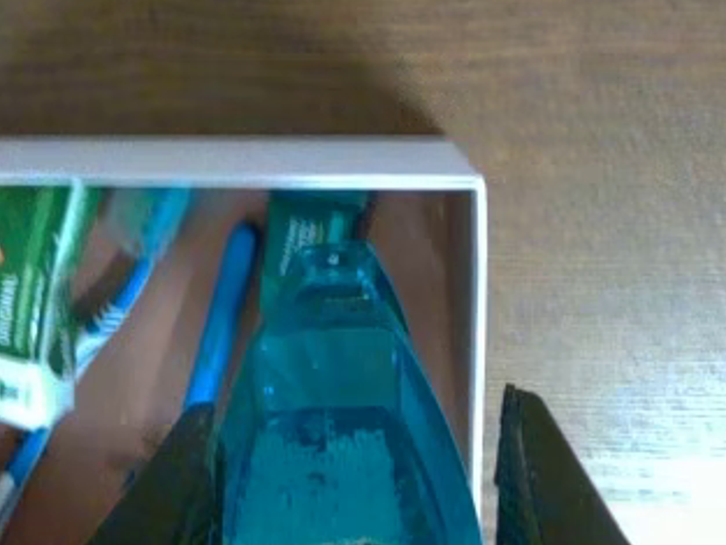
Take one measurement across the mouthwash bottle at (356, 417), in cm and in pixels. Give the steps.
Actual span ≈ 2.5 cm
Edge pixels: (226, 417), (441, 417)
Span in pixels = 441 - 226 = 215 px
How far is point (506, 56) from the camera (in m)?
0.258
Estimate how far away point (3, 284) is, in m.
0.246
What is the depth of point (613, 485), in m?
0.277
